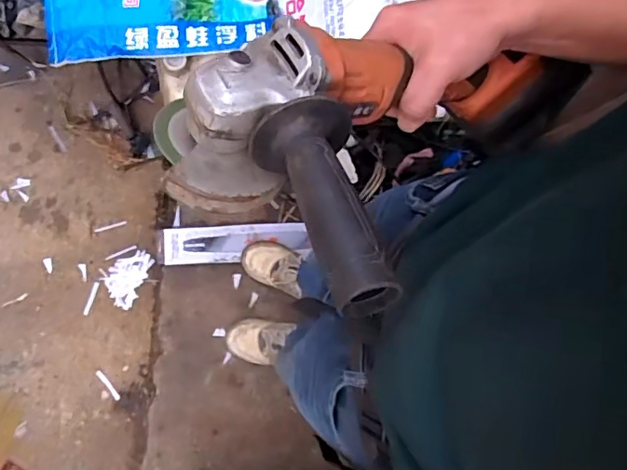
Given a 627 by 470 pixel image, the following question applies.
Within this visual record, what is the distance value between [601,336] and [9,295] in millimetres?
1515

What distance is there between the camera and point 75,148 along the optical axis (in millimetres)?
1481

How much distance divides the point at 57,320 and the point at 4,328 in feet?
0.51

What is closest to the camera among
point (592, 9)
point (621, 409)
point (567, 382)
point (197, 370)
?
point (621, 409)

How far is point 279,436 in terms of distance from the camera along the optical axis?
1.37 metres

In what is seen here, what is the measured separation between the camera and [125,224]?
147.5cm

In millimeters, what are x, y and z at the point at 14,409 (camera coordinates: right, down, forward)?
(-794, 462, 1363)

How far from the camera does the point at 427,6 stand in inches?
15.13

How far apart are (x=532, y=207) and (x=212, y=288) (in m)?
1.07

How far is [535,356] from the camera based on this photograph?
0.29 metres

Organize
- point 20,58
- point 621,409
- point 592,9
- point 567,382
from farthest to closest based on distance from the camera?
point 20,58 → point 592,9 → point 567,382 → point 621,409

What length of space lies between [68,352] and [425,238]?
122.7 centimetres

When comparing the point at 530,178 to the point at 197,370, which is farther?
the point at 197,370

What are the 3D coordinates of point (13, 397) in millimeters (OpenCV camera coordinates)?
(-788, 426, 1346)

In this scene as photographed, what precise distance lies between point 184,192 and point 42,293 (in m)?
1.29

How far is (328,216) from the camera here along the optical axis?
0.28 m

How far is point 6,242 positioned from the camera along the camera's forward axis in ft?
4.64

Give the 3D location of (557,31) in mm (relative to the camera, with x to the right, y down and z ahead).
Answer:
(170, -146, 395)

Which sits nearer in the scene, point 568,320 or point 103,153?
point 568,320

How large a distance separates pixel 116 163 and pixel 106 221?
0.17m

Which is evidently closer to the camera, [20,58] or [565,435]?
[565,435]

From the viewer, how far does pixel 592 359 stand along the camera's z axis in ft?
0.85

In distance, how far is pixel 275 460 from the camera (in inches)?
53.33
